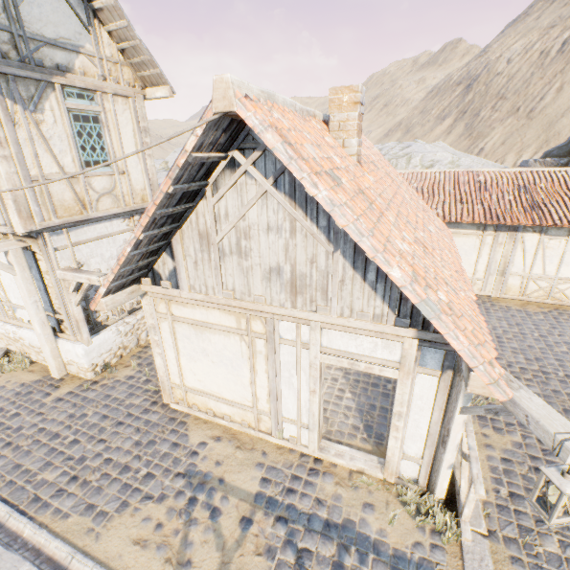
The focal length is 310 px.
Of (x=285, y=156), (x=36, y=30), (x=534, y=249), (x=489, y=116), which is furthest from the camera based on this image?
(x=489, y=116)

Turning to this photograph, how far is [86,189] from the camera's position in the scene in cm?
735

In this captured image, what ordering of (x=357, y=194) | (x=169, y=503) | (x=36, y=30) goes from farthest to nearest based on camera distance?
(x=36, y=30) > (x=169, y=503) > (x=357, y=194)

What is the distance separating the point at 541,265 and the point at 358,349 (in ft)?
34.5

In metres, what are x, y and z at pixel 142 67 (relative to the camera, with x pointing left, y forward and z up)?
(3.84, 8.19, 5.84)

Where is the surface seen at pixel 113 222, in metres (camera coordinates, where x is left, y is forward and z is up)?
(4.74, 8.40, 1.72)

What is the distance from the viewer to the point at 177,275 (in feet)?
17.8

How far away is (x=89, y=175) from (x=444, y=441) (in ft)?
30.0

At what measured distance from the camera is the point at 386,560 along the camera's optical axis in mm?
4360

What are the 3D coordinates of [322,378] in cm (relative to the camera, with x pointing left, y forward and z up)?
(-65, 539, -165)

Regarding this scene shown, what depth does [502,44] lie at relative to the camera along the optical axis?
57602 millimetres

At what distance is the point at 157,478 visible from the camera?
18.1ft

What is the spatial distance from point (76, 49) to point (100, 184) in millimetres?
2894

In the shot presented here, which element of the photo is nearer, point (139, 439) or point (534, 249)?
point (139, 439)

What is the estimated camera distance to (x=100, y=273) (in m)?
6.82

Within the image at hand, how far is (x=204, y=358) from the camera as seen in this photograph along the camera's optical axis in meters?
6.13

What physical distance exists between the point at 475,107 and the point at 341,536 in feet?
203

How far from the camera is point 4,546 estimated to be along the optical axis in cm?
445

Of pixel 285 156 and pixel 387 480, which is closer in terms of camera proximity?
pixel 285 156

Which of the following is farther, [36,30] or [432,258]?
[36,30]

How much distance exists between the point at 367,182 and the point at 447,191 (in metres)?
9.39

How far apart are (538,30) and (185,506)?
257ft

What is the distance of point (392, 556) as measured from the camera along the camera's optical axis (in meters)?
4.41
